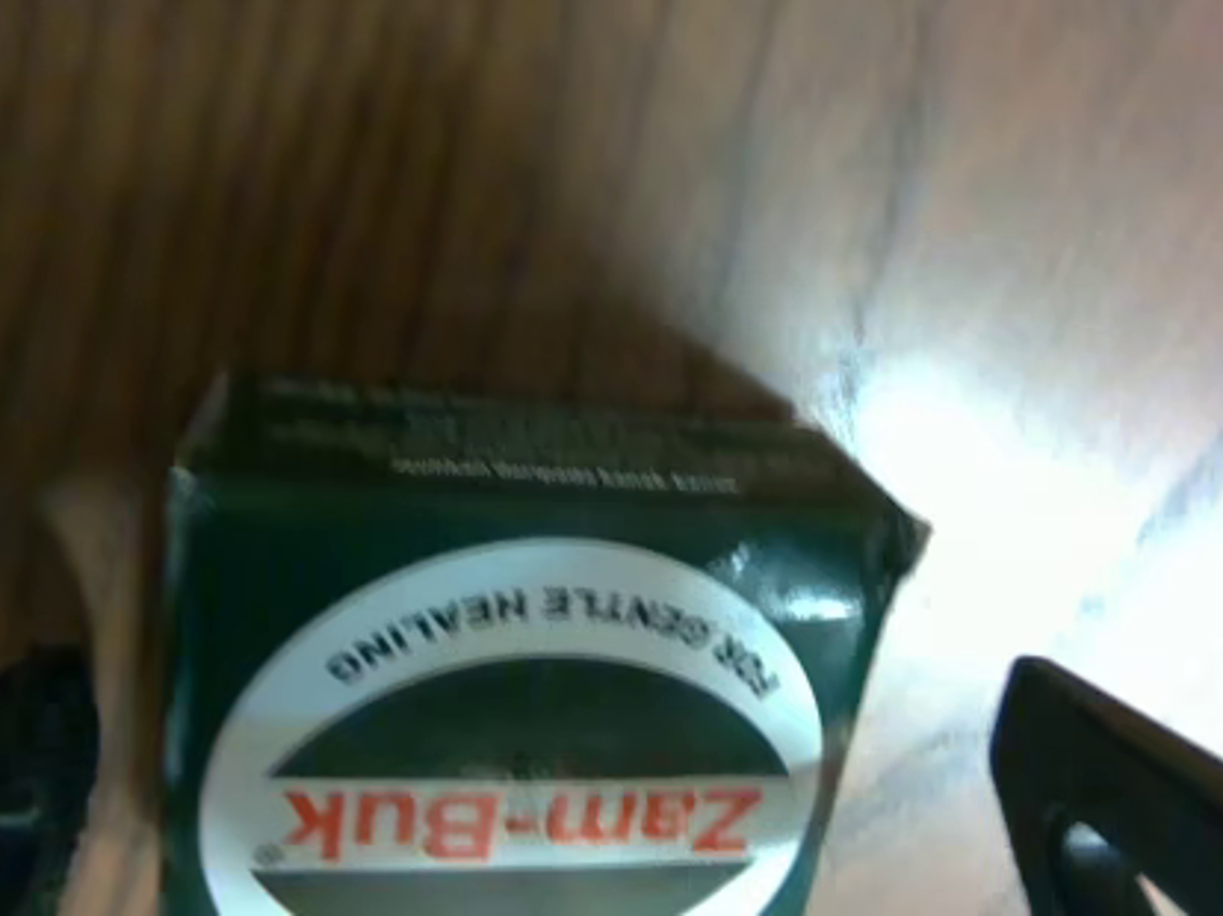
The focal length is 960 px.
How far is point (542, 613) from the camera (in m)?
0.078
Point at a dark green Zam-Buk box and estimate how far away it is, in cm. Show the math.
Position in the image: (530, 607)
Endpoints: (172, 646), (869, 653)
Apparent size = √((869 − 172)² + (653 − 646)²) = 697 px
Physical size ≈ 5.9 cm
Depth = focal length × physical size ÷ apparent size = 960 × 5.9 ÷ 697 = 8.1 cm
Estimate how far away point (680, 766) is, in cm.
8.5
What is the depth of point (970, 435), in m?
0.112
